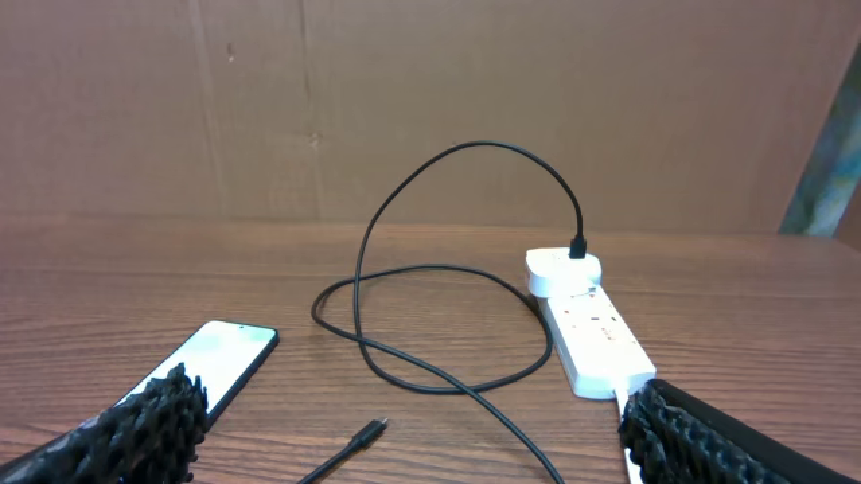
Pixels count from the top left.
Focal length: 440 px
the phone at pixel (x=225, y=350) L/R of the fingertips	left
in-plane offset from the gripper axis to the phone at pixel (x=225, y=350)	0.17 meters to the left, 0.17 meters down
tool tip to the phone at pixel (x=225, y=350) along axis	0.23 meters
